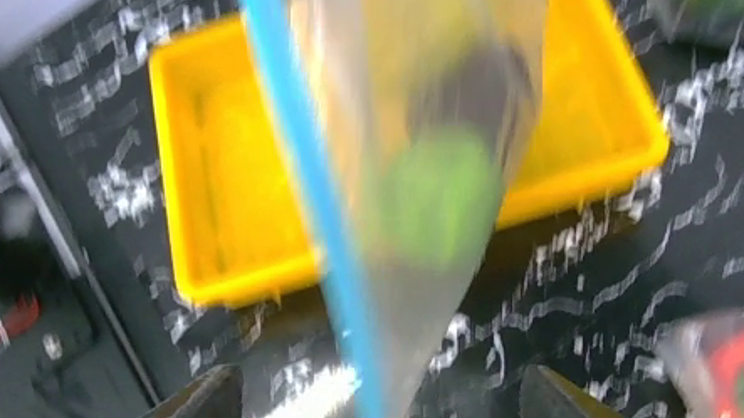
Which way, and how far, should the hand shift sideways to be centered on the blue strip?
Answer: The arm's lateral step to align the jaws with the blue strip is 32 millimetres to the left.
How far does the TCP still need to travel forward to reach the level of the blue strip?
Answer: Depth-wise, along the approach, the blue strip lies in front of the fingers by 97 millimetres.
